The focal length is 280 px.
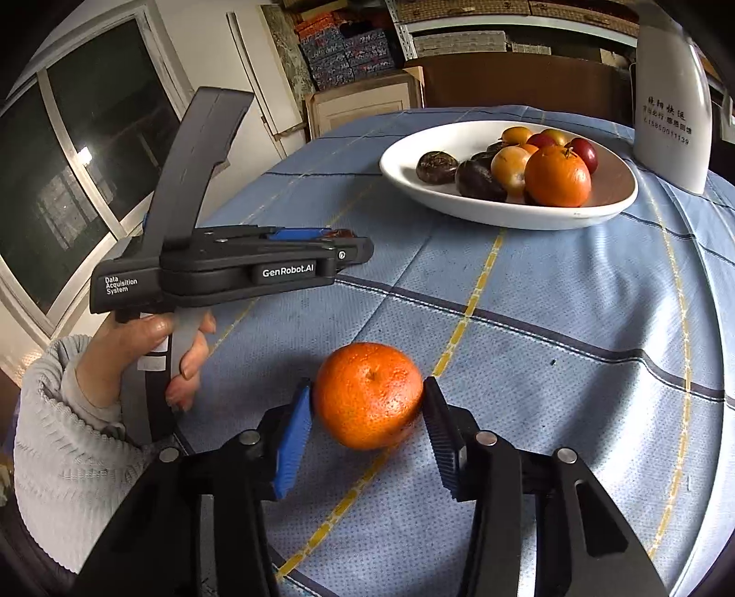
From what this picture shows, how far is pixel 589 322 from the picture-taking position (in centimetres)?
12.5

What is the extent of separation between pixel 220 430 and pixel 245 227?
0.141 meters

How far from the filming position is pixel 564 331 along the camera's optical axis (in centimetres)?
12.7

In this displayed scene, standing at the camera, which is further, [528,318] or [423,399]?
[528,318]

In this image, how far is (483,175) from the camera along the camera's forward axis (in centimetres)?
17.7

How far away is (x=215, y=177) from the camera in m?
1.044

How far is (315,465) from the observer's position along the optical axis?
0.121 metres

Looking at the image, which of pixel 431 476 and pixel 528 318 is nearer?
pixel 431 476

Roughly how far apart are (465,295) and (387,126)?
47.7cm

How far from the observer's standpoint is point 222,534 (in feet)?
0.131

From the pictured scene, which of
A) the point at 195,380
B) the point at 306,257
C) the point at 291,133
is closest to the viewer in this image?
the point at 306,257

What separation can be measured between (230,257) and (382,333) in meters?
0.094

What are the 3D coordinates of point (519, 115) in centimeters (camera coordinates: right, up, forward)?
(28.7, 37.6, 38.5)

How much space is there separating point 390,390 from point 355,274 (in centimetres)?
11.8

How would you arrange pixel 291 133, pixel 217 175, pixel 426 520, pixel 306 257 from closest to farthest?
pixel 426 520, pixel 306 257, pixel 217 175, pixel 291 133

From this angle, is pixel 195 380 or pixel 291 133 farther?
pixel 291 133

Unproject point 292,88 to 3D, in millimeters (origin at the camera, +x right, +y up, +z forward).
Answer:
(-409, 1201, 1118)

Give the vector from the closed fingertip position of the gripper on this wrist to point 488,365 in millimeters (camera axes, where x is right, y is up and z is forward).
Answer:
(58, 10, 2)

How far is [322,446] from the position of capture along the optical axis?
12.7cm

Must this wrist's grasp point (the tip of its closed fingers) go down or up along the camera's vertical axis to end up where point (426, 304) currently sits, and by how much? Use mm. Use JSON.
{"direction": "up", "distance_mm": 42}

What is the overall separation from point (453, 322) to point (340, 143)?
0.452 metres

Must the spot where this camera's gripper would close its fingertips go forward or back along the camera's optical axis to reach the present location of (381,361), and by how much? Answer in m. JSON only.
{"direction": "back", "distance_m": 0.021}

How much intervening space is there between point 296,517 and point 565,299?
0.186 metres

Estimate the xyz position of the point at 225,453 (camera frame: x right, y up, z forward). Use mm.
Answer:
(-41, -41, 66)

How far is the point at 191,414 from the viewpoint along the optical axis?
160 millimetres

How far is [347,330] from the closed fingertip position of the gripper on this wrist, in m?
0.052

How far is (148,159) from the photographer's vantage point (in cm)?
95.0
